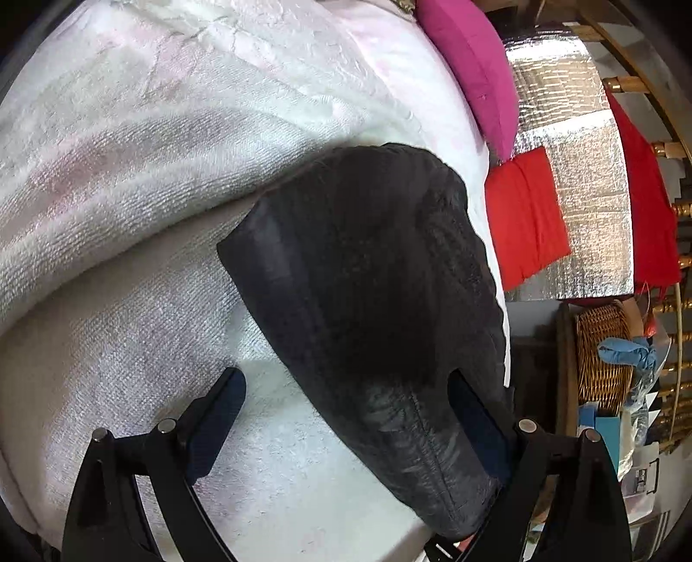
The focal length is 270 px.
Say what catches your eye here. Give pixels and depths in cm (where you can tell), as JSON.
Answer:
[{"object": "black garment", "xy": [368, 281]}, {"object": "silver foil sheet", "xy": [575, 130]}, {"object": "red cloth", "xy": [528, 216], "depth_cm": 64.6}, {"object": "white terry blanket", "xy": [130, 216], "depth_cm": 6.7}, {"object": "wicker basket", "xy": [600, 381]}, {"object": "pink cushion", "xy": [472, 65]}]

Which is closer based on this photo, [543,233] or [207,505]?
[207,505]

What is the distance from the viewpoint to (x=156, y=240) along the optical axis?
0.263 ft

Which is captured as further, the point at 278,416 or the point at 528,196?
the point at 528,196

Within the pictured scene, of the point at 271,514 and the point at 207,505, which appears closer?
the point at 207,505

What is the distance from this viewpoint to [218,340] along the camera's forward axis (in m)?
0.101

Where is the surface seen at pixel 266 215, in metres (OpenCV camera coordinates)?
(-0.027, -0.028, 0.085)

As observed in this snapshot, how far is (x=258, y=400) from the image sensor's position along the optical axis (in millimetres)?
112

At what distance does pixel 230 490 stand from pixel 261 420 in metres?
0.041

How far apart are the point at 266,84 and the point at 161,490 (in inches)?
7.58

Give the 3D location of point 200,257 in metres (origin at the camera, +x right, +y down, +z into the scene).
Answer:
(-0.058, -0.016, 0.095)

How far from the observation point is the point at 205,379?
94mm

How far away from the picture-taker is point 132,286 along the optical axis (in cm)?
7.5

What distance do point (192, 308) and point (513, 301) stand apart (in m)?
1.187

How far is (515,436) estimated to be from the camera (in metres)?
0.061

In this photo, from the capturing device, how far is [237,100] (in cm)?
10.5

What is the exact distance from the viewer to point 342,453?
0.481 feet

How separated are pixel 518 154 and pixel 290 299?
909mm
